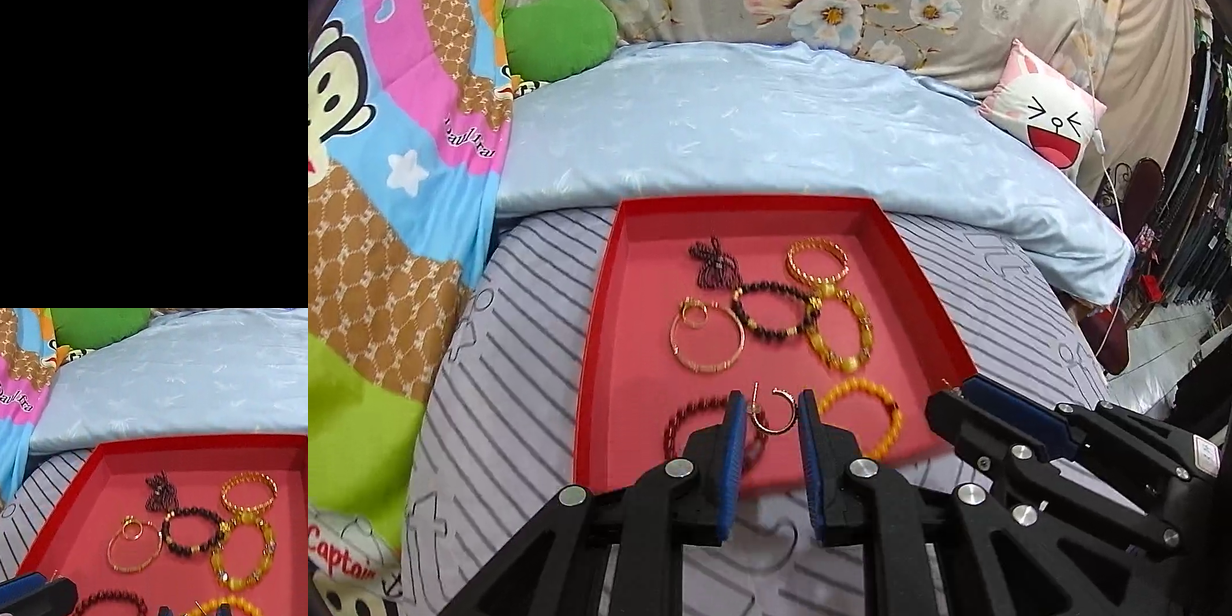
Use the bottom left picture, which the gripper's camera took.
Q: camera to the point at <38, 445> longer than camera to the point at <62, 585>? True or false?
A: True.
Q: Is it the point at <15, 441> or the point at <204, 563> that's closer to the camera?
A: The point at <204, 563>.
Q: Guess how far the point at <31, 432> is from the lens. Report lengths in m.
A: About 0.498 meters.
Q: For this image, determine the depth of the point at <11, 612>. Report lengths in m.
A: About 0.102 meters.
